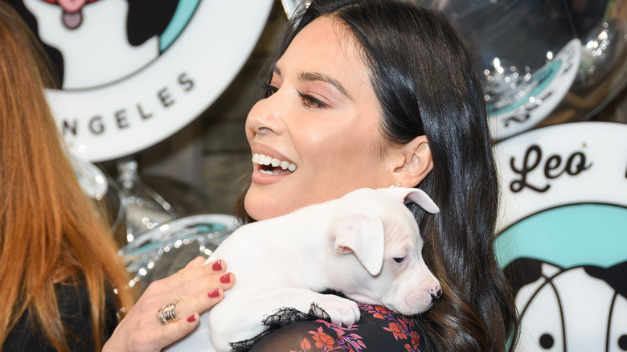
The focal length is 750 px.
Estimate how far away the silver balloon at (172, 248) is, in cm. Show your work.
Opposite edges: (128, 272), (234, 216)
Actual span ≈ 24.8 cm
Span in the image = √((234 − 128)² + (272 − 216)²) = 120 px
Distance from the camera = focal length × actual span ÷ span in the image = 750 × 24.8 ÷ 120 = 155.0 cm
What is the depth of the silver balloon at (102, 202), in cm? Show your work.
Opposite edges: (69, 154), (126, 244)
Actual span ≈ 25.5 cm
Span in the image = √((126 − 69)² + (244 − 154)²) = 107 px
Distance from the camera = focal length × actual span ÷ span in the image = 750 × 25.5 ÷ 107 = 178.7 cm
